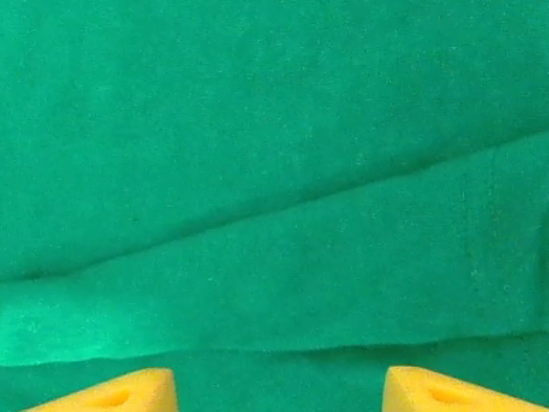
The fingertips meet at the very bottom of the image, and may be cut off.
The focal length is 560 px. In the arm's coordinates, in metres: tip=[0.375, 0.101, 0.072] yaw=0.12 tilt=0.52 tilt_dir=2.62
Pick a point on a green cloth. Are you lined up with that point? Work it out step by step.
Green cloth: pixel (280, 122)
Spot straight below the gripper: (362, 298)
Offset right in the picture ~ -0.024 m
Offset up in the picture ~ 0.043 m
Picture right, in the arm's axes = (cos(yaw), sin(yaw)) = (cos(0.12), sin(0.12)) = (0.993, 0.120)
Picture up, in the arm's axes = (-sin(yaw), cos(yaw)) = (-0.120, 0.993)
Move = offset right * picture right + offset up * picture up = -0.024 * (0.993, 0.120) + 0.043 * (-0.120, 0.993) = (-0.029, 0.040) m
Goal = tip + move = (0.375, 0.101) + (-0.029, 0.040) = (0.346, 0.141) m
Distance to move = sqrt((-0.029)**2 + 0.040**2) = 0.049 m
Lined up (within 0.02 m)? 0.049 >= 0.02, so no
